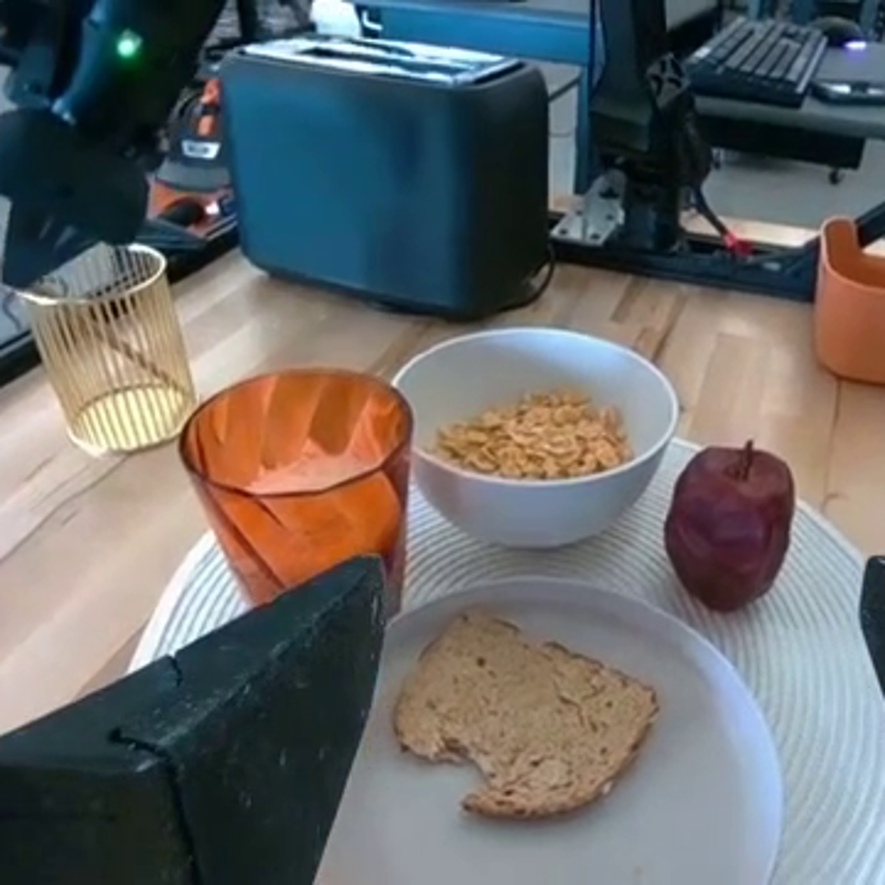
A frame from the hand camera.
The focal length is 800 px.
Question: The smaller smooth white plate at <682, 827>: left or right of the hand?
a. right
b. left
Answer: a. right

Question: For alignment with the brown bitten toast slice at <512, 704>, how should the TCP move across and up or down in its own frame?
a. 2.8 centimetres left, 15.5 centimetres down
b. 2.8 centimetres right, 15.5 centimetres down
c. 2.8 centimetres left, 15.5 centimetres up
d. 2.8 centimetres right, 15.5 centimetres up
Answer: a. 2.8 centimetres left, 15.5 centimetres down

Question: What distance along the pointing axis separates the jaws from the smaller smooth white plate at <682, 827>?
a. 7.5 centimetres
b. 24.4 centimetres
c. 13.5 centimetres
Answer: c. 13.5 centimetres

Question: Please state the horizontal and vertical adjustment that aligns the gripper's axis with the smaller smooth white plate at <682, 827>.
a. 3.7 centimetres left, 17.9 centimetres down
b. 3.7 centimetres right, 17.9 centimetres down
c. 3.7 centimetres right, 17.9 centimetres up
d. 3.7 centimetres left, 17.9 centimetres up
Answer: b. 3.7 centimetres right, 17.9 centimetres down

